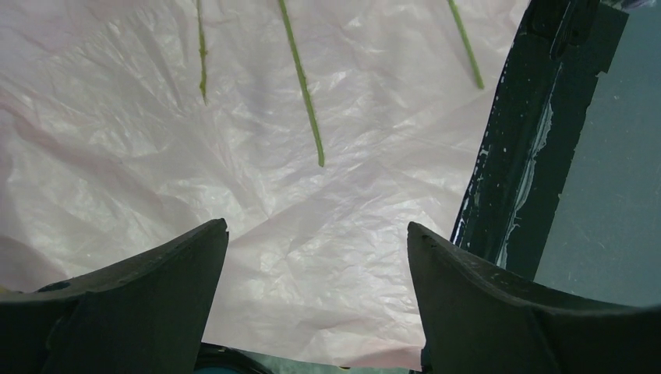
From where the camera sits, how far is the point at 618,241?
423 millimetres

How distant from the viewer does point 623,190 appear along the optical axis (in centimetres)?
41.2

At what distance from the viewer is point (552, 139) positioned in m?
0.388

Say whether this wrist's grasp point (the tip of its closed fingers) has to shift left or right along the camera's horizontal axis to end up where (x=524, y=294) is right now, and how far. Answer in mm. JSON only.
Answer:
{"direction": "right", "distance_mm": 48}

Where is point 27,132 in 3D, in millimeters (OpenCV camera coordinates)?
(-266, -50, 293)

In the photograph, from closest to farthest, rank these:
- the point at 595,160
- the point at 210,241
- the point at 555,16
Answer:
the point at 210,241
the point at 555,16
the point at 595,160

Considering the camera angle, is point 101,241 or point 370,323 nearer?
point 101,241

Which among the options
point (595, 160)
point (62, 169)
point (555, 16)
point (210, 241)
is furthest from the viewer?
point (595, 160)

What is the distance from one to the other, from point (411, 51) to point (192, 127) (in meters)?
0.240

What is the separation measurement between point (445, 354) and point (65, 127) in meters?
0.360

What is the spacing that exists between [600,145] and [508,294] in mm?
440

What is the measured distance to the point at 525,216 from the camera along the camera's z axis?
1.314 feet

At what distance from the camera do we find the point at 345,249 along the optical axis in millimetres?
372

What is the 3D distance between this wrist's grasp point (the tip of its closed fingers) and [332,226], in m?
0.222

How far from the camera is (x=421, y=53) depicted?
356 millimetres

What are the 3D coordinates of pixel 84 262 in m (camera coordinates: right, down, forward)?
(-0.233, 0.070, 0.316)

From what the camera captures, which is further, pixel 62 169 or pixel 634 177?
pixel 634 177

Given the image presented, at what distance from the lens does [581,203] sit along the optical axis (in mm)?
408

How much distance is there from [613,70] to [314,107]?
1.144 feet

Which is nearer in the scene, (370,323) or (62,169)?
(62,169)

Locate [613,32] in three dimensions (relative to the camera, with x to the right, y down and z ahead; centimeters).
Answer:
(32.1, -17.7, 37.7)

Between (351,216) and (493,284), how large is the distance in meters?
0.290

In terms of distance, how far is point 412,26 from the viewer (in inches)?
13.80

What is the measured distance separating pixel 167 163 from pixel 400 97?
251mm

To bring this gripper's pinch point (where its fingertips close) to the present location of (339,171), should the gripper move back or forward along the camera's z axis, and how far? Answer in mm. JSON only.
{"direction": "forward", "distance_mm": 216}

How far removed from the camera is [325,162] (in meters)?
0.362

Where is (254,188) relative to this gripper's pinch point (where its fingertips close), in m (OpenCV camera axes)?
(-0.074, -0.018, 0.209)
